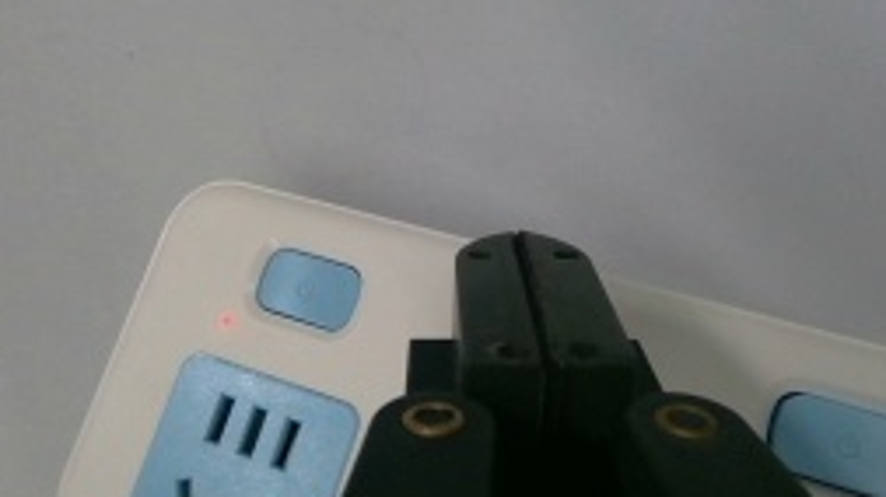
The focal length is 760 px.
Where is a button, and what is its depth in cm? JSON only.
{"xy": [849, 446], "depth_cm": 10.3}
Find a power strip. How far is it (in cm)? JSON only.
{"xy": [295, 285], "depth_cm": 13.0}
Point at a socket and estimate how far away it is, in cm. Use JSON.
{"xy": [253, 435], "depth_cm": 12.3}
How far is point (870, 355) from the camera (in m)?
0.107
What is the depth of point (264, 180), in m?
0.170
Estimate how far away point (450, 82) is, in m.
0.166
